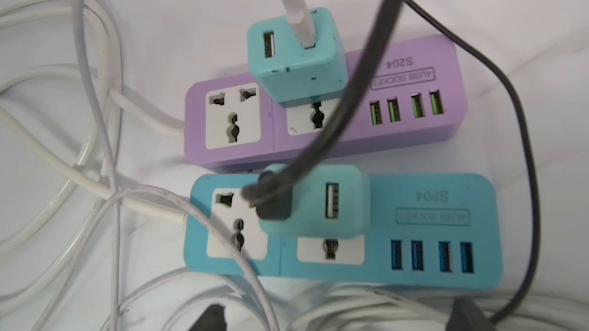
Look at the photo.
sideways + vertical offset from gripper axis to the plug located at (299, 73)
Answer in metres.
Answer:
Move the gripper 0.013 metres left and 0.045 metres up.
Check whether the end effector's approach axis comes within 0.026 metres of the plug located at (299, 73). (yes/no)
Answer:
No.
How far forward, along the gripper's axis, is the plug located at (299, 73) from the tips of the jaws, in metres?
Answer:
It's 0.082 metres.
